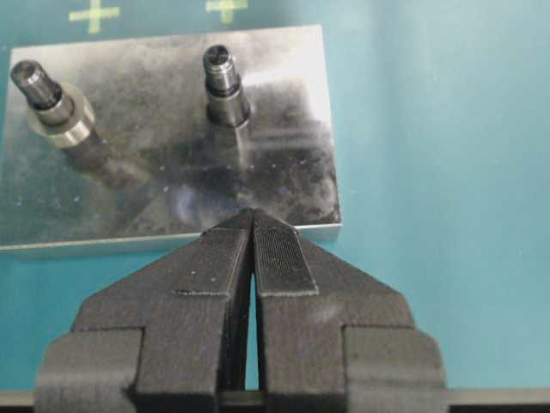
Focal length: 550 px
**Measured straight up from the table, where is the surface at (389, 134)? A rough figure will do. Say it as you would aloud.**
Zero inches

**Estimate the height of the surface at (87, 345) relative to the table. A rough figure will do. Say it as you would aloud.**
Seven inches

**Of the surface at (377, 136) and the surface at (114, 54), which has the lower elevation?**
The surface at (377, 136)

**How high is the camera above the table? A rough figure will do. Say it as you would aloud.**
Nine inches

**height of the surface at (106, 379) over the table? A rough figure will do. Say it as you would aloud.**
Seven inches

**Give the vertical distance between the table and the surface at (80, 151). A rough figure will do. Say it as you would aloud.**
One inch

